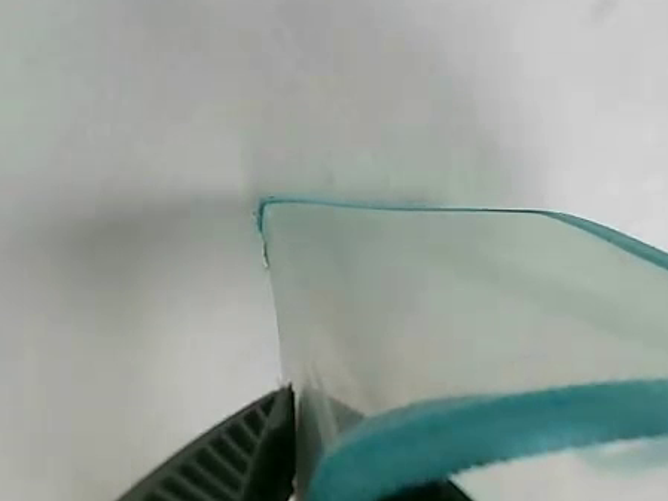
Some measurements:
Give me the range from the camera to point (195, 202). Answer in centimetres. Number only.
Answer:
31.2
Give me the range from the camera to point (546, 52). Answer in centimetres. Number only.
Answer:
34.6
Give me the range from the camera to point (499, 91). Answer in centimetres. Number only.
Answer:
33.9
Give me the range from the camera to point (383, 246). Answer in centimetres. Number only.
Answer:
29.0
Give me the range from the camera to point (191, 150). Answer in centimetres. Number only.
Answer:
31.7
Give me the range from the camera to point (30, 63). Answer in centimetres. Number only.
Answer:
31.7
